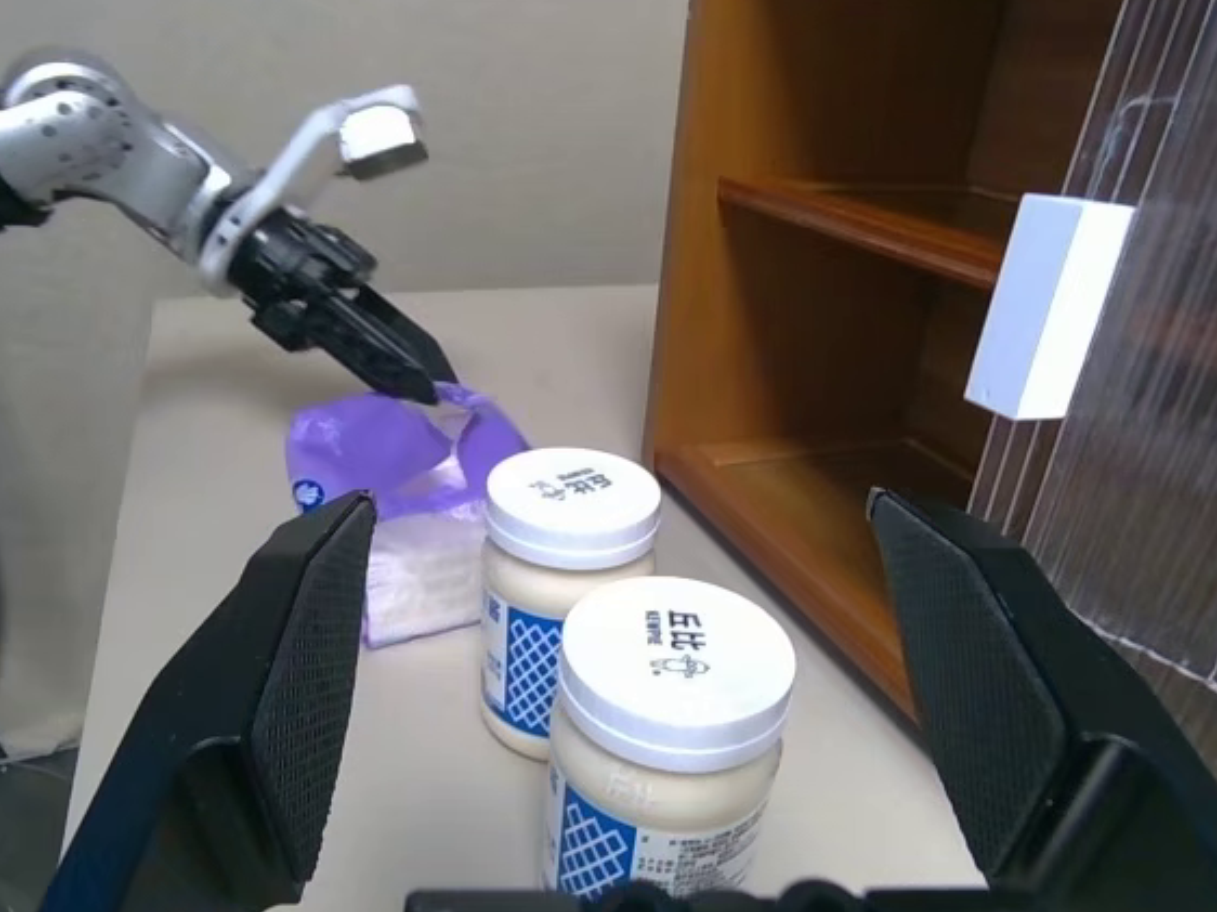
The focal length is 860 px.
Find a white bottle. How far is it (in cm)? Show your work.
Location: (676, 685)
Edge pixels: (553, 727), (779, 757)
Span in the image = √((779 − 553)² + (757 − 727)²) = 228 px
Physical span ≈ 4.7 cm
Distance = focal length × physical span / span in the image = 860 × 4.7 / 228 = 17.7 cm
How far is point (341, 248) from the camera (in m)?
0.402
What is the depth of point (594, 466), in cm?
25.5
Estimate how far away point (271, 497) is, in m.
0.378
